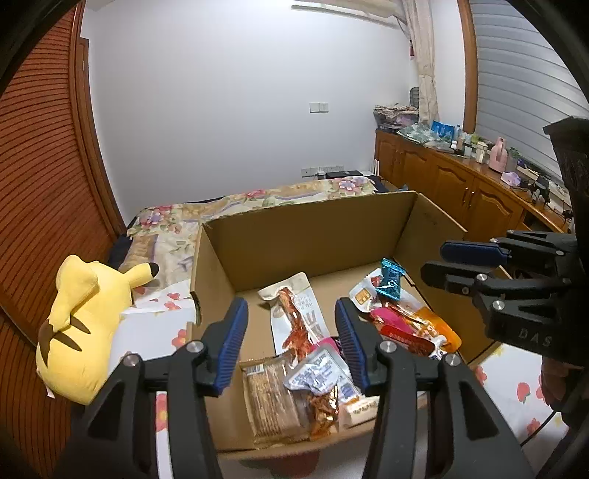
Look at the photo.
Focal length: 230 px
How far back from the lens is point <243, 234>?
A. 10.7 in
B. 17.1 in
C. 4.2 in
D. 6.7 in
A
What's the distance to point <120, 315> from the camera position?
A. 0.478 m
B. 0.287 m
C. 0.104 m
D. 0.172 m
B
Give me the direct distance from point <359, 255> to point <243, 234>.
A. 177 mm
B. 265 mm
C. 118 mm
A
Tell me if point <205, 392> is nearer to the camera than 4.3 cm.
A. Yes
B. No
B
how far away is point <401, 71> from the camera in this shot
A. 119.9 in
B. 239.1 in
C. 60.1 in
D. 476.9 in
C
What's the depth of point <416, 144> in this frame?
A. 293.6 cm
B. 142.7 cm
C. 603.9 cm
B
